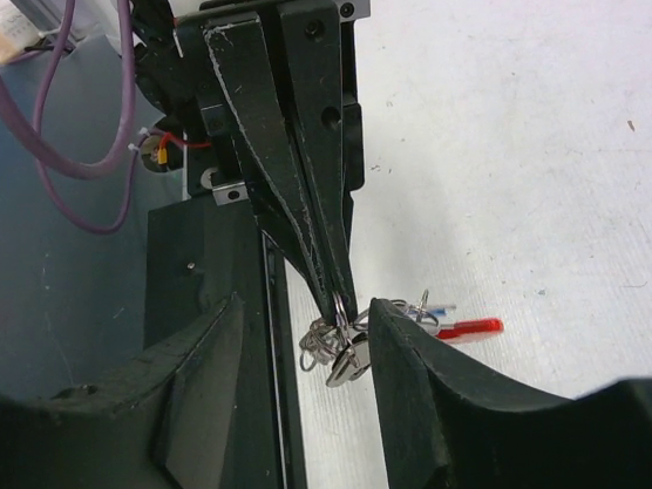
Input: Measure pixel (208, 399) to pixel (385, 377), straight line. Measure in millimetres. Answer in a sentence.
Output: A straight line from pixel (208, 399) to pixel (385, 377) would be 45 mm long.
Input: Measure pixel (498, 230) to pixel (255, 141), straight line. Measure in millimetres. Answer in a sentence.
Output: A straight line from pixel (498, 230) to pixel (255, 141) would be 306 mm long.
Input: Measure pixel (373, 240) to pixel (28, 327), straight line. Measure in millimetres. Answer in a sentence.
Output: A straight line from pixel (373, 240) to pixel (28, 327) would be 405 mm long.
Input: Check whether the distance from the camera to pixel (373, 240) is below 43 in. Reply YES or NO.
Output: YES
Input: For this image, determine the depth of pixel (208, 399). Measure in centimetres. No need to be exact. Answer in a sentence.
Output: Measured from the camera, pixel (208, 399) is 10 cm away.
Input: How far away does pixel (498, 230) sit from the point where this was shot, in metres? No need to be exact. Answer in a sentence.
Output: Pixel (498, 230) is at a depth of 0.42 m.
